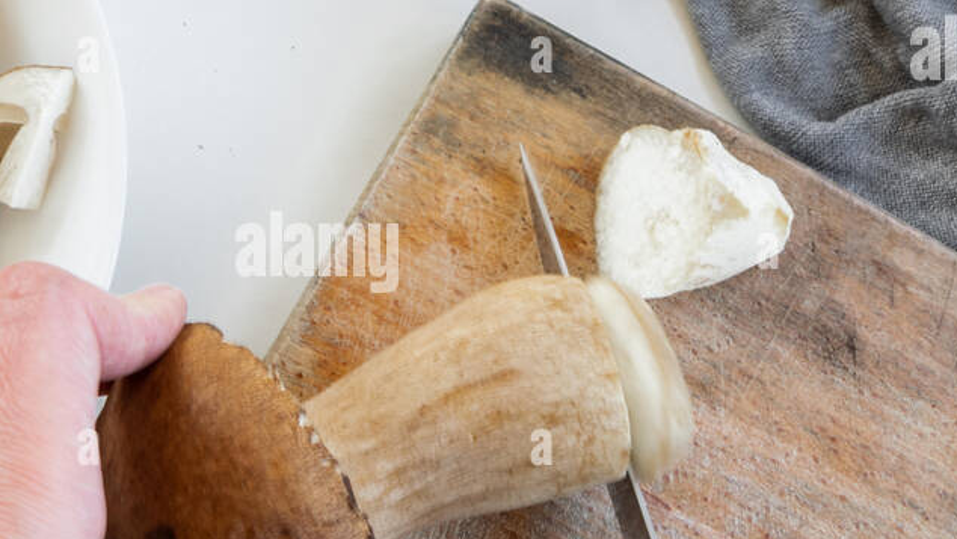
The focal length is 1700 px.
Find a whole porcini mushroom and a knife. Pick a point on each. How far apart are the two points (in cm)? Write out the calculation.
Whole porcini mushroom: pixel (375, 446), depth ≈ 35.8 cm
Knife: pixel (639, 530), depth ≈ 36.7 cm
Difference in the image plane ≈ 6.1 cm
Depth difference = 36.7 − 35.8 = 0.9 cm
Straight-line distance = √(difference in the image plane² + depth difference²) = √(6.1² + 0.9²) = 6.2 cm
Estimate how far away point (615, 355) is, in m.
0.362
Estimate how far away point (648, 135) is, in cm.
40.9
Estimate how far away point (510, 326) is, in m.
0.361
